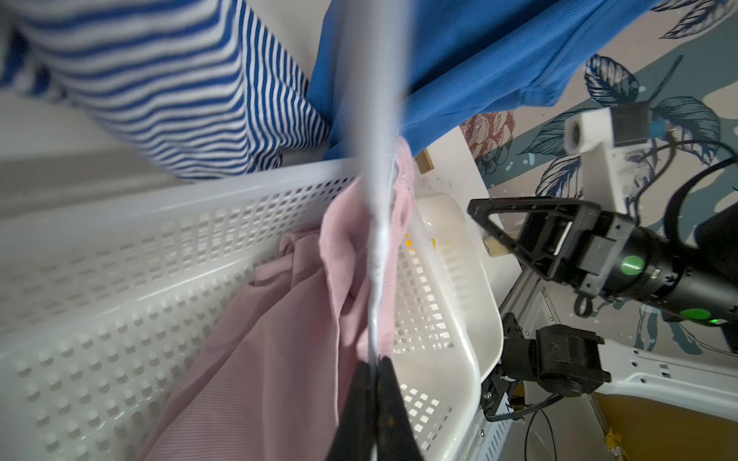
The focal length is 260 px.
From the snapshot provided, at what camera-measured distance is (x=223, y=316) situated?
8.95 inches

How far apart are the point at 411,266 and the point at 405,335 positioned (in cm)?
8.4

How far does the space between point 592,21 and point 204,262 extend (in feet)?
1.112

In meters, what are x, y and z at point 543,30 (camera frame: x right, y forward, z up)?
(0.125, 0.184, 0.130)

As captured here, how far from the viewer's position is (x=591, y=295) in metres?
0.198

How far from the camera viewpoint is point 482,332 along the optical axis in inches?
16.35

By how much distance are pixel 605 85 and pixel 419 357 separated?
61.4 centimetres

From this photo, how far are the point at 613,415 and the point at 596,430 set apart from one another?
8.0 cm

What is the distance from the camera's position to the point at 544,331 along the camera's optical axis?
1.344ft

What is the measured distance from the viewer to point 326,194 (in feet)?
0.837

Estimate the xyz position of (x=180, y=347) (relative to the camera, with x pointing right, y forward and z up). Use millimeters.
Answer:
(-153, 212, -94)

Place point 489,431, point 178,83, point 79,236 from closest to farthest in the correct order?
point 178,83, point 79,236, point 489,431

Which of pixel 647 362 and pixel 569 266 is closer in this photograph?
pixel 569 266

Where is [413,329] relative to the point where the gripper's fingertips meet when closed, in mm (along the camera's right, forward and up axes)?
(54, 212, -65)

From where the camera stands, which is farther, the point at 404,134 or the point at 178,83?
the point at 404,134

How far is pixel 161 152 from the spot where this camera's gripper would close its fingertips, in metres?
0.132

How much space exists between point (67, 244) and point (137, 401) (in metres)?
0.131

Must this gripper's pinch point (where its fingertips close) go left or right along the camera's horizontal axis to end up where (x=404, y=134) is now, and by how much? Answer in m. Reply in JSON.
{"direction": "right", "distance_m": 0.038}

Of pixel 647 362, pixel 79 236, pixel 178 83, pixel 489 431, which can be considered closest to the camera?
pixel 178 83

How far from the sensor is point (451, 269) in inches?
17.64

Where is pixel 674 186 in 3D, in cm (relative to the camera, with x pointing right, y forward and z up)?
(58.2, 48.9, 6.9)

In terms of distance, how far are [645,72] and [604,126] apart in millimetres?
455

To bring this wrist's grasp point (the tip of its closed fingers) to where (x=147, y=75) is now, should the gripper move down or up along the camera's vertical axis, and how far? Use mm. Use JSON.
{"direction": "up", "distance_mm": 93}

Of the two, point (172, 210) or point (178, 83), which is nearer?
point (178, 83)

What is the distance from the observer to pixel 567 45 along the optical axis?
0.188m

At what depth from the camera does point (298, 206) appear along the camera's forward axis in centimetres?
24.1

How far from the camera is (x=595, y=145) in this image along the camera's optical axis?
0.216m
